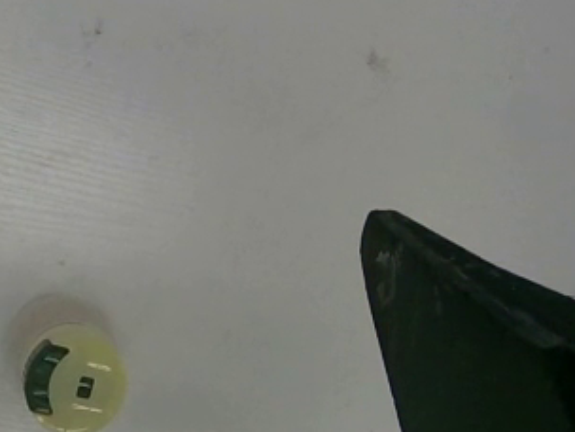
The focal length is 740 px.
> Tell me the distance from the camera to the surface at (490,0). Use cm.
54.9 centimetres
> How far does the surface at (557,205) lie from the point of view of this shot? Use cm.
56.6 centimetres
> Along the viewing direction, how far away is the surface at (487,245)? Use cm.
54.4 centimetres
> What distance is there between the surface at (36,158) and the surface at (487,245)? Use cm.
31.3 centimetres
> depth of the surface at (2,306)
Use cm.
42.2 centimetres
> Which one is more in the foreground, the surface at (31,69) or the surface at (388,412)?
the surface at (31,69)
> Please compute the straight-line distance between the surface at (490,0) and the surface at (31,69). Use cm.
33.2 centimetres
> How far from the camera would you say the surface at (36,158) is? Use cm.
42.9 centimetres
